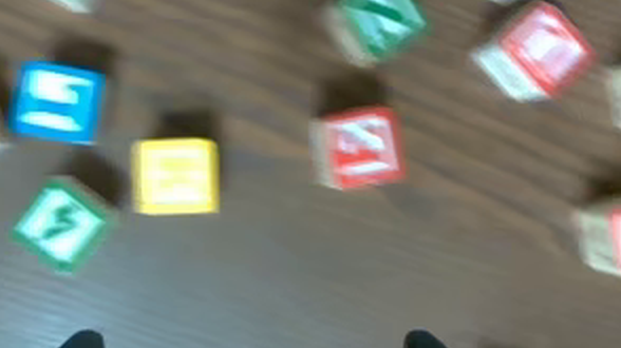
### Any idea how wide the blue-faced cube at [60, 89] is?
About 3.6 cm.

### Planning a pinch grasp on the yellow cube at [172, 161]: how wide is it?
About 3.4 cm.

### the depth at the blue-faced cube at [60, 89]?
About 28.2 cm.

